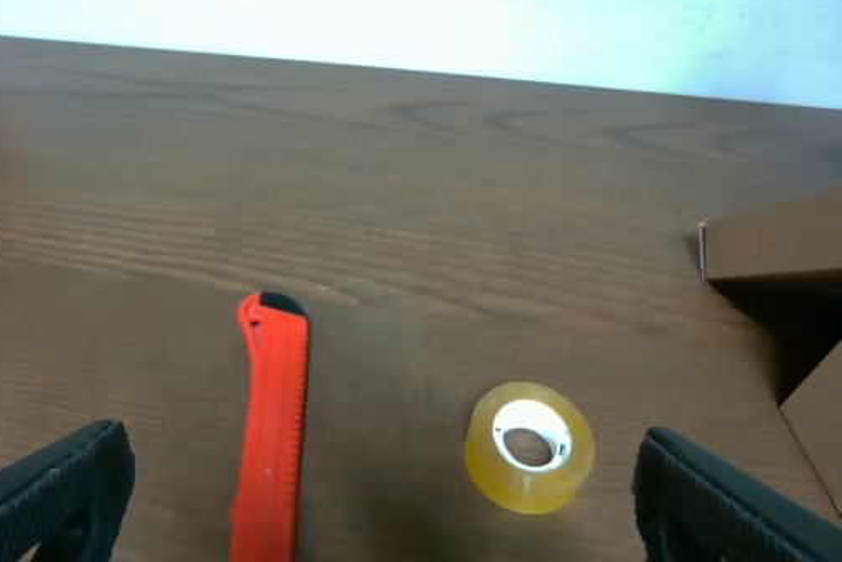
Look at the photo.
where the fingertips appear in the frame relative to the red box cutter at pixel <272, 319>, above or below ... below
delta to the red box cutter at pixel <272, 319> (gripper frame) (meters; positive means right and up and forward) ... -0.055, -0.079, 0.170
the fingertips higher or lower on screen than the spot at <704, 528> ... higher
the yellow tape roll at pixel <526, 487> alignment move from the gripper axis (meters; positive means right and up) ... 0.061, -0.110
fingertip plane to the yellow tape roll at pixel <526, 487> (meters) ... 0.089
